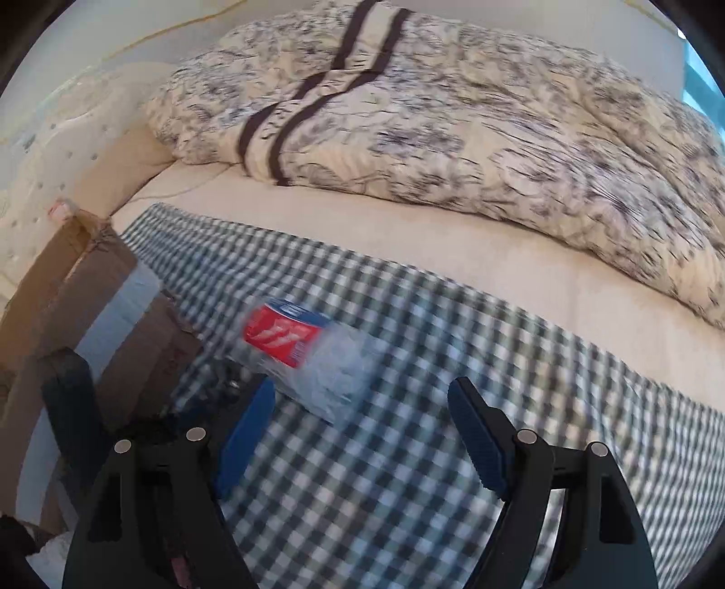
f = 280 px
distance camera the floral duvet at column 453, row 113
Roughly is fine. -> 316 millimeters
Depth check: is the spot at pixel column 489, row 473 in front of the spot at pixel column 331, row 103 from the camera's point of view? Reply YES or NO. -> YES
Does the camera see the spot at pixel column 418, row 475 from a shorter distance than the spot at pixel column 500, row 427? Reply YES or NO. -> NO
For the log: distance between the spot at pixel column 268, row 533 and the floral duvet at column 453, row 113? Roughly is fine. -> 506 millimeters
